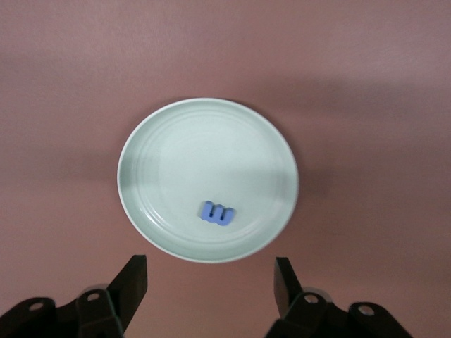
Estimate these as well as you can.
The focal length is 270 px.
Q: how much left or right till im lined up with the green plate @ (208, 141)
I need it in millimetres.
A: 12 millimetres left
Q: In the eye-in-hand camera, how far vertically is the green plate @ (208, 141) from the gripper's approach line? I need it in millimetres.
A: 83 millimetres up
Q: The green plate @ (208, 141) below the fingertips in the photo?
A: no
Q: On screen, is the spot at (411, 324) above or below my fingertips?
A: below
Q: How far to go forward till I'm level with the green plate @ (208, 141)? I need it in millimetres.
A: about 151 millimetres
